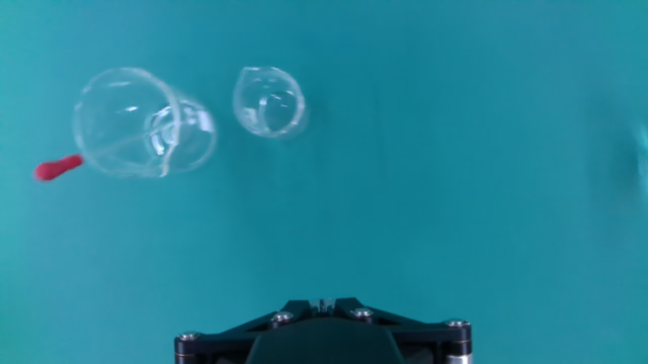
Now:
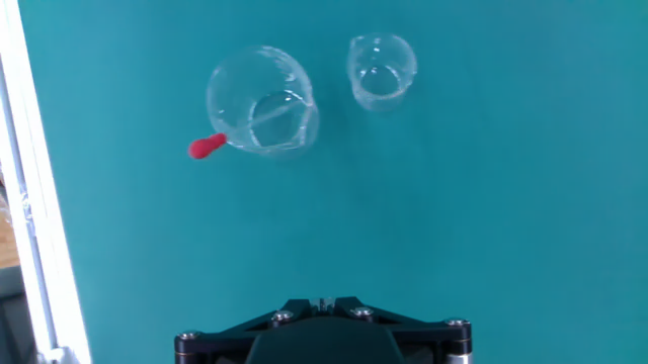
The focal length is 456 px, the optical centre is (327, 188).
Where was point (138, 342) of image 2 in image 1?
[17, 323]
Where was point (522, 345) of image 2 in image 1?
out of view
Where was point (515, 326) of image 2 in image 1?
out of view
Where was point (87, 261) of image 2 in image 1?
out of view
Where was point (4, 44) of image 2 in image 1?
out of view
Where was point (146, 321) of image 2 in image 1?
[27, 304]
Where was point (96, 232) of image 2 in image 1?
out of view
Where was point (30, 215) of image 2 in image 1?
out of view
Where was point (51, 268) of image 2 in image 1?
out of view
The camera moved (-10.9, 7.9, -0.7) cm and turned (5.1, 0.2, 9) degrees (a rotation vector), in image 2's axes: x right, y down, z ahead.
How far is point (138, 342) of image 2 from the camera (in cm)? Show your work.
Same point in image 1: (17, 323)
Lens distortion: small
Corrected for the turn = (17, 323) rotated by (-5.1, -0.2, -9) degrees = (33, 418)
Disparity in x = 33 - 138 = -105 px
Pixels from centre = 33 - 327 = -294 px
Depth = (focal length · move right - pixels from centre · move ahead) / disparity = (456 · (-10.9) - (-294) · (-0.7)) / (-105) = (-4970.4 - 205.8) / (-105) = -5176.2 / (-105) = 49.3 cm
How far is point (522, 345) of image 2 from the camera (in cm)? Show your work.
Same point in image 1: out of view, so can't triangulate
Depth by eye ≈ 45.6 cm
